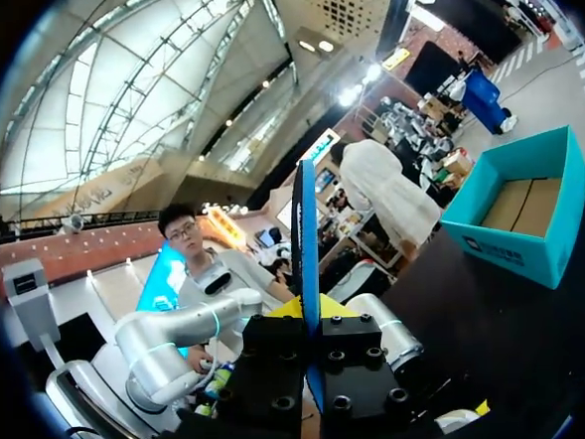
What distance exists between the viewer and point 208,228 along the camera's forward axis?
195.58 inches

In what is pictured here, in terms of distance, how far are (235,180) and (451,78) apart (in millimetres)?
7564

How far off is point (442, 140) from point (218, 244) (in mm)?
5461

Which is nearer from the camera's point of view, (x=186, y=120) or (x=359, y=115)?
(x=186, y=120)

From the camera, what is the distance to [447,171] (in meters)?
1.988

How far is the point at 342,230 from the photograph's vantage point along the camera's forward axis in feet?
8.969

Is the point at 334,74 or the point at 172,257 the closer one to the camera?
the point at 172,257

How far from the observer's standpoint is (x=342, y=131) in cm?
628.4

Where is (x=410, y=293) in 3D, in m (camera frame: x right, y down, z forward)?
(0.388, 0.250, 0.585)

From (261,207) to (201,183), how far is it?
2.501 m

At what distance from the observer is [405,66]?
13.673 ft

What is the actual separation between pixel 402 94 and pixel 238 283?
6303 mm

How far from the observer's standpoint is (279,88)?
5.659 metres

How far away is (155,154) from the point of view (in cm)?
404.1

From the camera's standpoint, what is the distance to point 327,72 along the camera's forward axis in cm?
531.1

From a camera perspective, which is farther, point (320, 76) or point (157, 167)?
point (320, 76)

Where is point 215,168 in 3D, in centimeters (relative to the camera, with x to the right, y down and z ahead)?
(-246.0, -159.1, 614.9)
